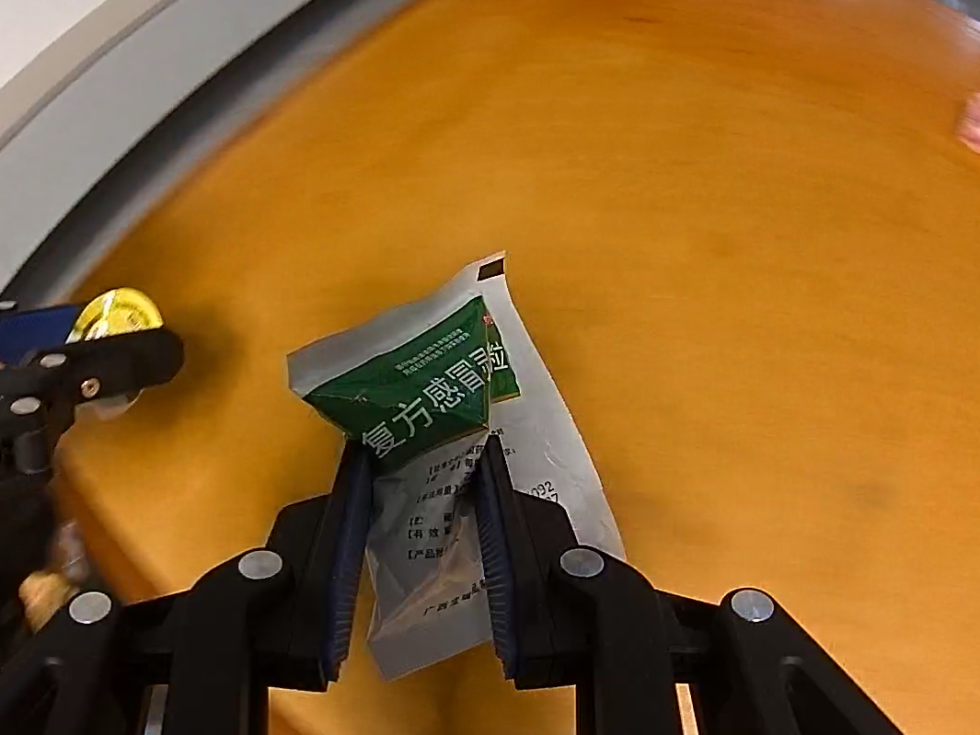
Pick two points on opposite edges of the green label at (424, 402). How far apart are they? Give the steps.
Physical size ≈ 2.2 cm
Opposite edges: (394, 348), (447, 442)
Apparent size = sqrt((447 - 394)^2 + (442 - 348)^2) = 108 px
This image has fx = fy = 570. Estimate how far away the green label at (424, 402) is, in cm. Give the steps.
Depth = focal length * physical size / apparent size = 570 * 2.2 / 108 = 11.6 cm
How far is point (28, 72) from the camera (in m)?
0.825
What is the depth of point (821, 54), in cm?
28.2
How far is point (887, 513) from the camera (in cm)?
13.9
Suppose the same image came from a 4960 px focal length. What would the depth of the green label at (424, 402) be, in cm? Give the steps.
Depth = focal length * physical size / apparent size = 4960 * 2.2 / 108 = 101.0 cm
